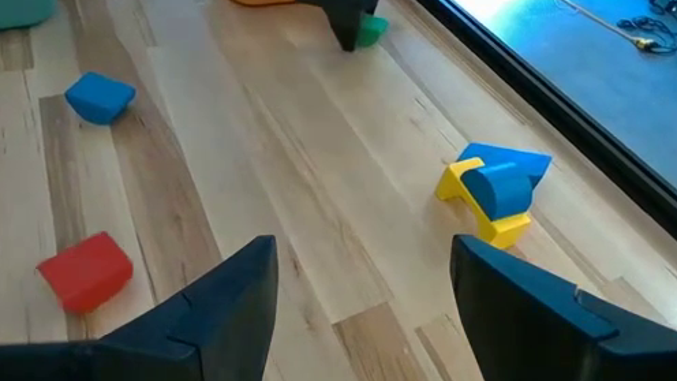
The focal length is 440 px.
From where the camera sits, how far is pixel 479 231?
0.300m

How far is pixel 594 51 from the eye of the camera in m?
2.268

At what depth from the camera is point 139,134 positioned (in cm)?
32.3

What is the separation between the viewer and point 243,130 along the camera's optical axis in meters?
0.344

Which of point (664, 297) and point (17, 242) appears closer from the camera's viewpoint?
point (17, 242)

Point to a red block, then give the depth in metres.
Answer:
[85,269], 0.231 metres

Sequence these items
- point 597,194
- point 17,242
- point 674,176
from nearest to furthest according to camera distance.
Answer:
1. point 17,242
2. point 597,194
3. point 674,176

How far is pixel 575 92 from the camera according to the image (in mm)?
1991

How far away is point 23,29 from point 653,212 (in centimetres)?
54.9

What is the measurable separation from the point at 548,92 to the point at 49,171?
16.25 inches

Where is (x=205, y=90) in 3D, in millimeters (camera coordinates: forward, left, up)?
(366, 111, 83)

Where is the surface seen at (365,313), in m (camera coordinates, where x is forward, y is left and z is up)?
(0.264, -0.015, -0.072)

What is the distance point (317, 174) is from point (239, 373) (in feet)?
0.834

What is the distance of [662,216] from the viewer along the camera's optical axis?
1.138 feet

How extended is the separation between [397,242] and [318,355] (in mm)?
93

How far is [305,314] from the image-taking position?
25.8 cm

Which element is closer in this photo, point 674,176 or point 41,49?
point 41,49

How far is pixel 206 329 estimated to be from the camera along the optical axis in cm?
6.3
